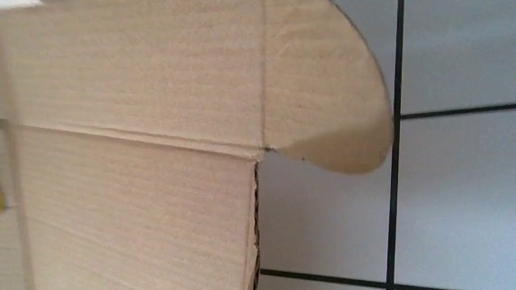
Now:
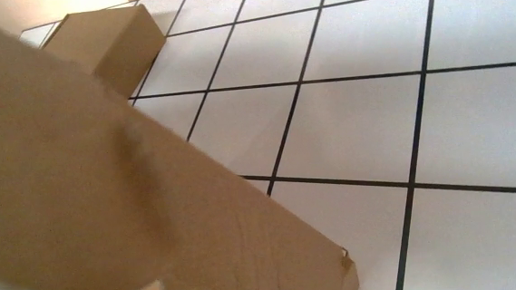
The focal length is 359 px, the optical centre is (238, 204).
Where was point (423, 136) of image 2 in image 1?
[400, 215]
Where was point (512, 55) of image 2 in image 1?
[509, 92]
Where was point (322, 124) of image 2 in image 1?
[281, 194]
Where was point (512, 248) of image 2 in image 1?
out of view
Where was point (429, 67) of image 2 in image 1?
[403, 110]
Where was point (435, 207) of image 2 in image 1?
out of view
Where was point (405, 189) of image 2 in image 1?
out of view
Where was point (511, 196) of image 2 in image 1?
out of view
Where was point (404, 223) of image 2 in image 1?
out of view
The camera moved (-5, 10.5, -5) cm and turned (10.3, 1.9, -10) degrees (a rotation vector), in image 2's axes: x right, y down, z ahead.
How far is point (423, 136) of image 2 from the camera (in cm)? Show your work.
Match in image 1: (400, 215)
Lens distortion: small
With the camera's turn undone = (400, 215) rotated by (-10.3, -1.9, 10) degrees = (380, 307)
Shift in y = 307 - 136 = 171 px
Pixels from centre = 307 - 204 = 103 px
Depth = (focal length * move down - pixels from centre * move ahead) / shift = (359 * 10.5 - 103 * (-5)) / 171 = (3769.5 - (-515)) / 171 = 4284.5 / 171 = 25.1 cm
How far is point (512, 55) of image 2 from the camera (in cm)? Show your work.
Match in image 1: (509, 92)
Lens distortion: small
With the camera's turn undone = (509, 92) rotated by (-10.3, -1.9, 10) degrees = (493, 206)
Shift in y = 206 - 55 = 151 px
Pixels from centre = 206 - 204 = 2 px
Depth = (focal length * move down - pixels from centre * move ahead) / shift = (359 * 10.5 - 2 * (-5)) / 151 = (3769.5 - (-10)) / 151 = 3779.5 / 151 = 25.0 cm
